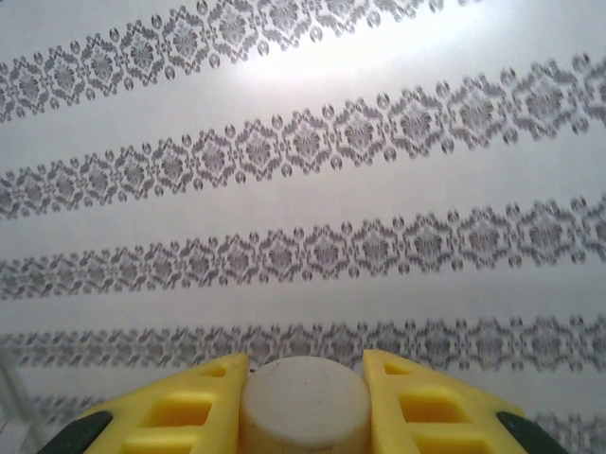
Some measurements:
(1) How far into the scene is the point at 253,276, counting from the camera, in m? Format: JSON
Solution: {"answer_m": 0.496}
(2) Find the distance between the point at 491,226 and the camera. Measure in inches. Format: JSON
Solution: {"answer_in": 15.7}
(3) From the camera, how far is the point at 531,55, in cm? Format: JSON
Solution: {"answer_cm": 34.5}
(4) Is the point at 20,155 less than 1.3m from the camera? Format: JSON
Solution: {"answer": true}
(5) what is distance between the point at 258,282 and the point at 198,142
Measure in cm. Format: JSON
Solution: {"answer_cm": 19.5}
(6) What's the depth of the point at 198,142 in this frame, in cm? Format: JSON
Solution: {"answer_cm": 45.8}
